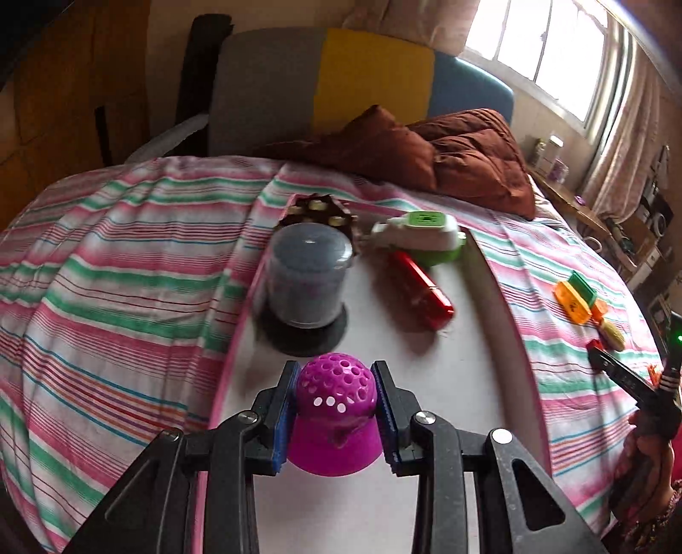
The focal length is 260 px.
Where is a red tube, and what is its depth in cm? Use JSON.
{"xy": [427, 298], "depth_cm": 17.8}
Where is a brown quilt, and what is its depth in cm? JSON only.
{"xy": [467, 156], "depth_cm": 36.3}
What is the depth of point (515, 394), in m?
0.146
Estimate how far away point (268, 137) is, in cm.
76.3
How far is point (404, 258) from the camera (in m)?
0.200
